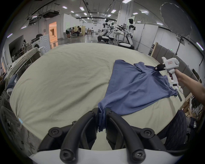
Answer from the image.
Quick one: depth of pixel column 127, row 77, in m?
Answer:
Maybe 0.303 m.
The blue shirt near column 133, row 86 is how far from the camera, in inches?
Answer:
Close to 9.9 in.
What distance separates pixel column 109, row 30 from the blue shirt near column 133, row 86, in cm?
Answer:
Best guess: 542.5 cm.
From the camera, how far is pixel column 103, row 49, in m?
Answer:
The camera is 0.652 m from pixel column 103, row 49.
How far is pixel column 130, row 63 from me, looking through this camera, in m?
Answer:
Close to 0.471 m.
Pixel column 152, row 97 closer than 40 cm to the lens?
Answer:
yep
